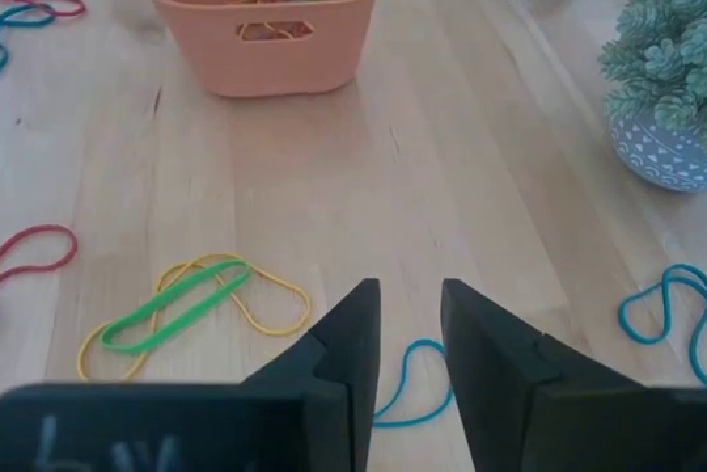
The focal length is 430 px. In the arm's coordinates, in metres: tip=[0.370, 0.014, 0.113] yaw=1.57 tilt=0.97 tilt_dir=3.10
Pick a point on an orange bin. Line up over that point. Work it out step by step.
Orange bin: at (305, 63)
Where the gripper would land: (376, 415)
Gap right in the picture ≈ -0.052 m
Gap up in the picture ≈ 0.216 m
Picture right, in the arm's axes = (cos(yaw), sin(yaw)) = (cos(1.57), sin(1.57)) = (0.001, 1.000)
Picture up, in the arm's axes = (-sin(yaw), cos(yaw)) = (-1.000, 0.001)
Move = gap right · picture right + gap up · picture up = -0.052 · (0.001, 1.000) + 0.216 · (-1.000, 0.001) = (-0.216, -0.052) m
New position = tip + move = (0.370, 0.014) + (-0.216, -0.052) = (0.154, -0.038) m
Distance to move = √((-0.216)² + (-0.052)²) = 0.222 m
Lined up before moving (within 0.02 m)? 0.222 ≥ 0.02, so no
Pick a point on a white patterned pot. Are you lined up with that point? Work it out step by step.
White patterned pot: at (665, 156)
Where the gripper would land: (376, 415)
Gap right in the picture ≈ 0.182 m
Gap up in the picture ≈ 0.150 m
Picture right, in the arm's axes = (cos(yaw), sin(yaw)) = (cos(1.57), sin(1.57)) = (0.001, 1.000)
Picture up, in the arm's axes = (-sin(yaw), cos(yaw)) = (-1.000, 0.001)
Move = gap right · picture right + gap up · picture up = 0.182 · (0.001, 1.000) + 0.150 · (-1.000, 0.001) = (-0.150, 0.182) m
New position = tip + move = (0.370, 0.014) + (-0.150, 0.182) = (0.220, 0.196) m
Distance to move = √((-0.150)² + 0.182²) = 0.236 m
Lined up (within 0.02 m)? 0.236 ≥ 0.02, so no
